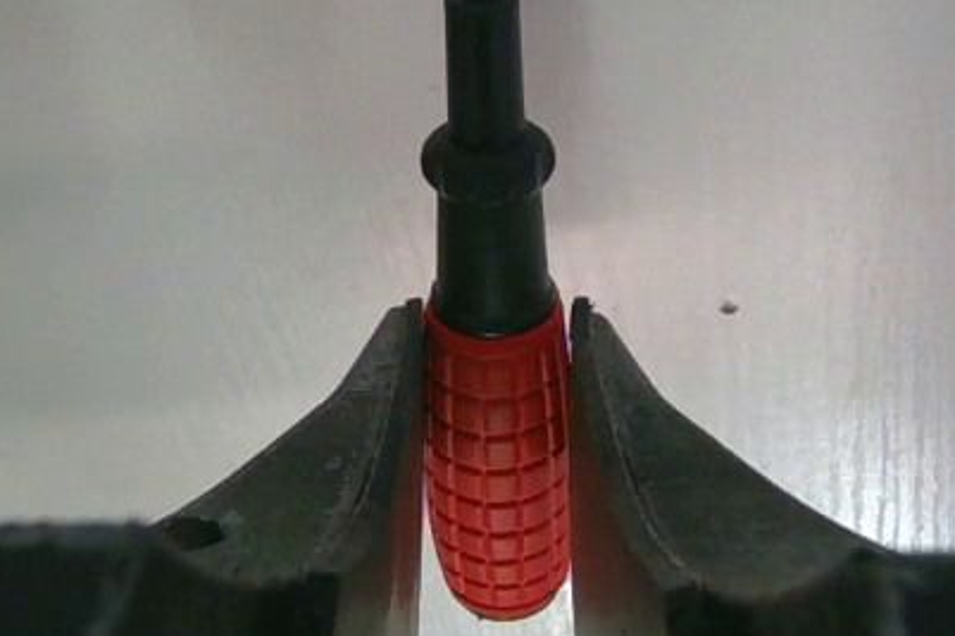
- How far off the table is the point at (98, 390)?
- 0mm
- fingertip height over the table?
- 50mm
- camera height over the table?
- 173mm
